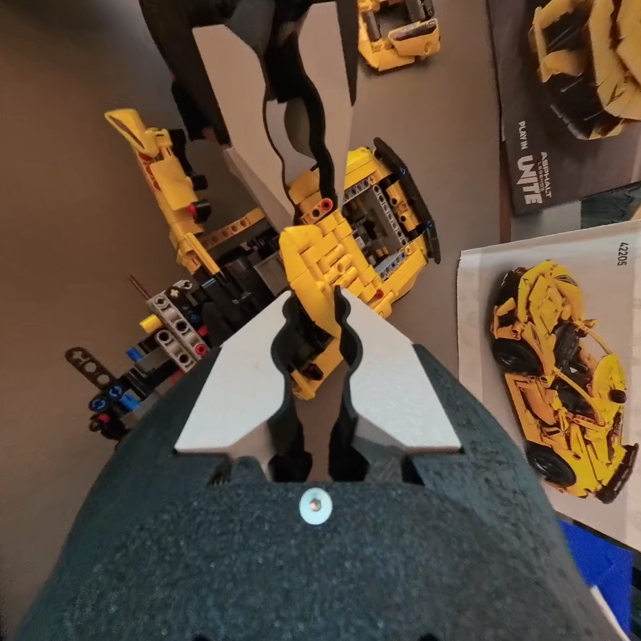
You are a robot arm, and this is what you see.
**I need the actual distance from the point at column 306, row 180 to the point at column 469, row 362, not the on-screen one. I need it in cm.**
Best guess: 27cm.

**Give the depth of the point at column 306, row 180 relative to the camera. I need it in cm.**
Roughly 17cm from the viewpoint.

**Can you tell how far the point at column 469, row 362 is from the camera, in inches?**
It's 12in away.

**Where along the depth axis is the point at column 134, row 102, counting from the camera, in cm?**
19cm or so.

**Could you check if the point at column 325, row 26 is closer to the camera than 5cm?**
no

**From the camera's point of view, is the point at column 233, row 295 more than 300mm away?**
no

